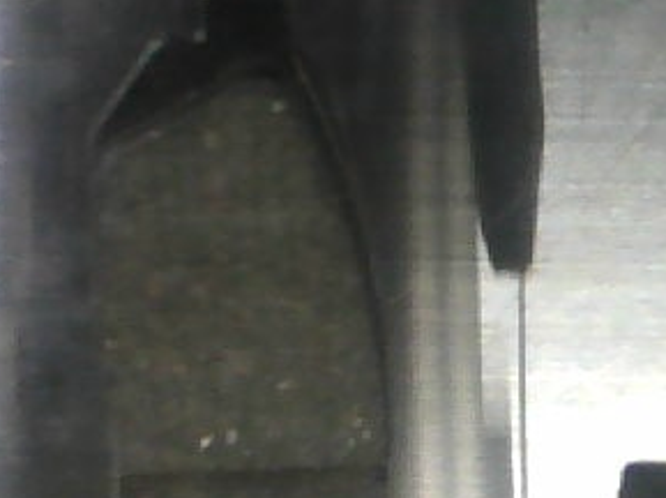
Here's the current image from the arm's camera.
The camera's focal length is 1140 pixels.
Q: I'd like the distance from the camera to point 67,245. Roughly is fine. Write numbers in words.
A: fifteen centimetres
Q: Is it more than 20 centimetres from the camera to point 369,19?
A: no
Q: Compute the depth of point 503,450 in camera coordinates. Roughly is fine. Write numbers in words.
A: seventeen centimetres
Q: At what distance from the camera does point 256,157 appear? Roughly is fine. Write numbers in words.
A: fourteen centimetres
